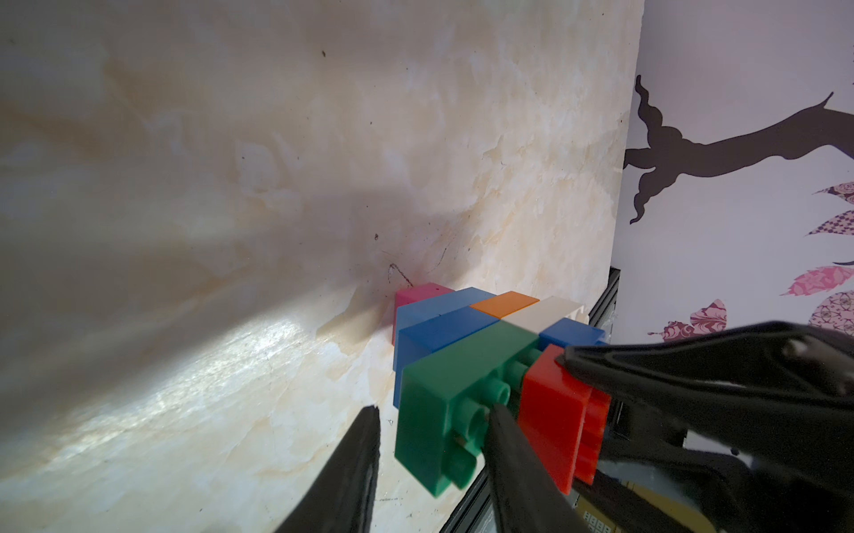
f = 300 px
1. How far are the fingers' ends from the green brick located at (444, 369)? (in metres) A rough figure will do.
0.02
